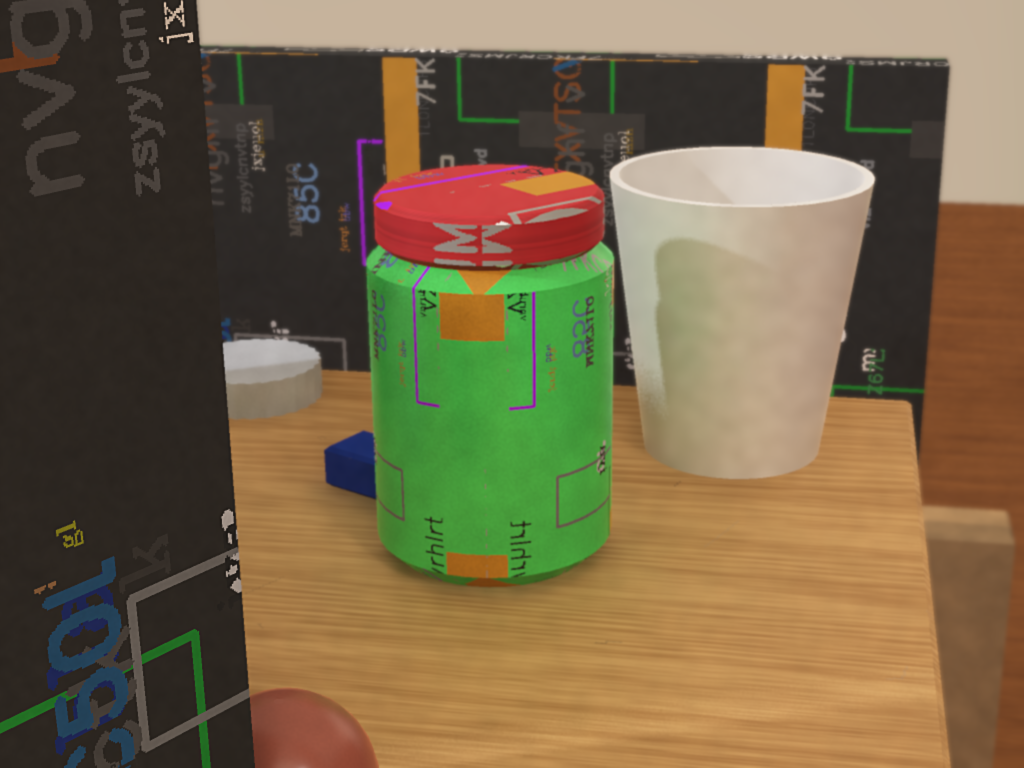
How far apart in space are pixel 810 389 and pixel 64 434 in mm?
320

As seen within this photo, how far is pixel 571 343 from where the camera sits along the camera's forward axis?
45.1 cm

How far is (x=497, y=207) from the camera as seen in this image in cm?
44.4

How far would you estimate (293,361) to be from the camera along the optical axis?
0.617 meters

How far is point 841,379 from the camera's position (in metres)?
0.695

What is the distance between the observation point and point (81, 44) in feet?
0.826

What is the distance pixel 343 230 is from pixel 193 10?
44.7cm

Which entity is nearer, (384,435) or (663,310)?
(384,435)

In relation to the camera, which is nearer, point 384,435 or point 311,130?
point 384,435

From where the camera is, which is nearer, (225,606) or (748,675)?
(225,606)

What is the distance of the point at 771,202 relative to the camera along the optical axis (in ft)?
1.894

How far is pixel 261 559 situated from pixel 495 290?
11.7 centimetres

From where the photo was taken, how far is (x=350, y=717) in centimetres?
34.8

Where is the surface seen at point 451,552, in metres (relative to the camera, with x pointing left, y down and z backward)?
(0.017, 0.047, -0.466)

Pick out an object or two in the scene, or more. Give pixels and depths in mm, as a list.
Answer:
- cup (737,300): 515 mm
- jar (491,372): 446 mm

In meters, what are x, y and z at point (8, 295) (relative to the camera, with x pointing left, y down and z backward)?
(0.076, -0.013, -0.252)

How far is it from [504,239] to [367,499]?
0.130m

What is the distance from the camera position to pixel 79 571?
273 millimetres
